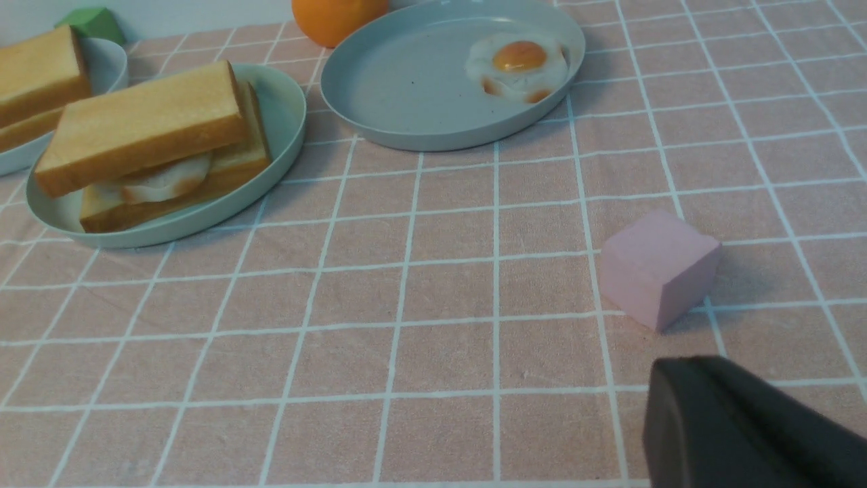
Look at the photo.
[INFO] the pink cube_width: 5.0 centimetres
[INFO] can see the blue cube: 0
